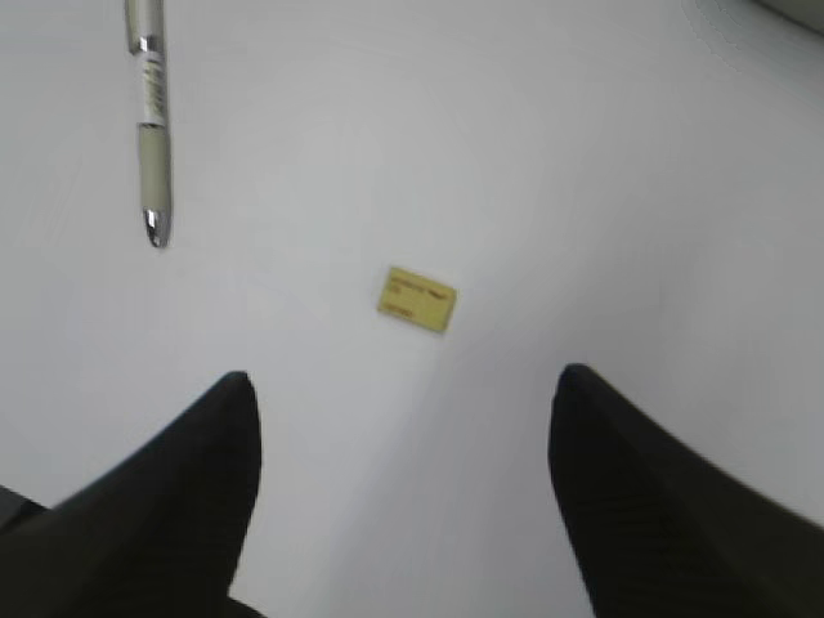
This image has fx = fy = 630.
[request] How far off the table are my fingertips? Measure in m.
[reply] The tips are 0.169 metres up.
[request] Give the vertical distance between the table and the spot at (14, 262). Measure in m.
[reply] It's 0.000 metres up.
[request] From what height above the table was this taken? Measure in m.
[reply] The camera is at 0.290 metres.
